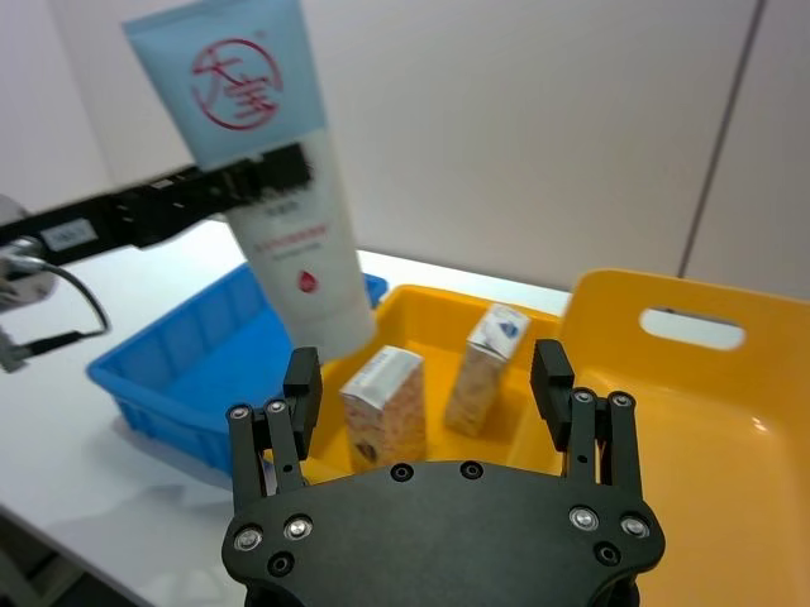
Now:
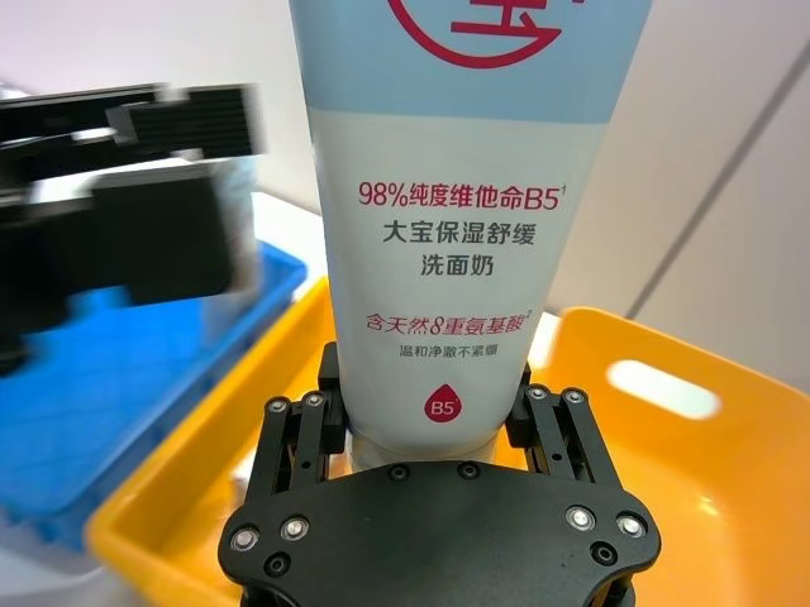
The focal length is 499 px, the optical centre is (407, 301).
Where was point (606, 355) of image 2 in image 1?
[631, 306]
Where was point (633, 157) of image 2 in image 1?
[632, 151]
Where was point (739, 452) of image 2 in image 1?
[775, 373]
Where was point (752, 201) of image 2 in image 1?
[740, 163]
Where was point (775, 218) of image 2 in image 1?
[764, 172]
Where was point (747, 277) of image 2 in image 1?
[761, 228]
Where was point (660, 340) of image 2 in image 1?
[668, 282]
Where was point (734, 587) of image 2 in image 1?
[786, 486]
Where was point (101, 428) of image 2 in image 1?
hidden
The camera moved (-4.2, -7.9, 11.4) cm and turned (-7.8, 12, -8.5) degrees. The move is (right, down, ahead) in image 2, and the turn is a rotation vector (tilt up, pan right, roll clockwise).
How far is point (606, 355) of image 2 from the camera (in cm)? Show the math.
Same point in image 1: (631, 306)
Lens distortion: small
Corrected for the turn = (631, 306) rotated by (7.8, -12, 8.5) degrees = (517, 263)
Parallax in y = 263 - 355 = -92 px
Pixels from centre = 263 - 301 = -38 px
Depth = (focal length × move down - pixels from centre × move ahead) / parallax = (499 × (-7.9) - (-38) × 11.4) / (-92) = (-3942.1 - (-433.2)) / (-92) = -3508.9 / (-92) = 38.1 cm
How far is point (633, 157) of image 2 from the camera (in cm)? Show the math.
Same point in image 1: (632, 151)
Lens distortion: small
Corrected for the turn = (632, 151) rotated by (7.8, -12, 8.5) degrees = (546, 115)
Parallax in x = 546 - 633 = -87 px
Pixels from centre = 546 - 407 = 139 px
Depth = (focal length × move right - pixels from centre × move ahead) / parallax = (499 × (-4.2) - 139 × 11.4) / (-87) = (-2095.8 - 1584.6) / (-87) = -3680.4 / (-87) = 42.3 cm
